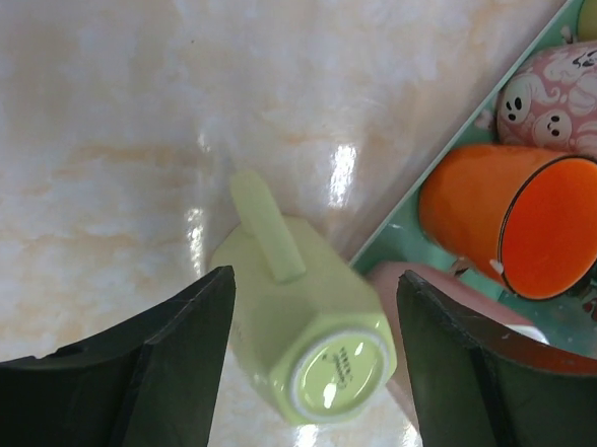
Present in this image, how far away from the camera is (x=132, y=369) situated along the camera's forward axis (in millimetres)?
71

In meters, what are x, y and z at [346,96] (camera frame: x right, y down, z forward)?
(0.030, -0.079, 0.249)

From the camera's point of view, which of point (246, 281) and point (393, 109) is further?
point (393, 109)

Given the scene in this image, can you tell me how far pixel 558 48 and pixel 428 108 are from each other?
0.304 ft

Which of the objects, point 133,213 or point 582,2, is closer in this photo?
point 133,213

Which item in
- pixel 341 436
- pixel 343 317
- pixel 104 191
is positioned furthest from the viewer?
pixel 341 436

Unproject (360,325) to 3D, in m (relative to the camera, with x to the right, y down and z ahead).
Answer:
(0.026, 0.043, 0.166)

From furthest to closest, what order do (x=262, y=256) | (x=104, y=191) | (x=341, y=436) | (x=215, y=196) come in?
(x=341, y=436) → (x=215, y=196) → (x=104, y=191) → (x=262, y=256)

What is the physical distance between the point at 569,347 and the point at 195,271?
0.27 meters

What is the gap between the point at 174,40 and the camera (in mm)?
210

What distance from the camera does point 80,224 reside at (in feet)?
0.73

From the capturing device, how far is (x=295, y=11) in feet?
0.74

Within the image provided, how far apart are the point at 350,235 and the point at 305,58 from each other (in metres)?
0.12

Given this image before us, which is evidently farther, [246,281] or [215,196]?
[215,196]

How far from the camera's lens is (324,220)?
0.27m

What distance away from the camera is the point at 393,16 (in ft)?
0.80

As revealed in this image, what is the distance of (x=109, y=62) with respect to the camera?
20.3 centimetres

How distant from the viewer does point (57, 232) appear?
21.9 cm

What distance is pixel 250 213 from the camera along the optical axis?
0.20m

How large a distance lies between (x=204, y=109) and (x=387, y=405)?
0.29m

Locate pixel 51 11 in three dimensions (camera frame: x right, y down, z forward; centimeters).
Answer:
(-11.6, -10.0, 19.0)

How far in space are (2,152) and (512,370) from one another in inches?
9.29

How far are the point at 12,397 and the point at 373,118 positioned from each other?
0.24 metres
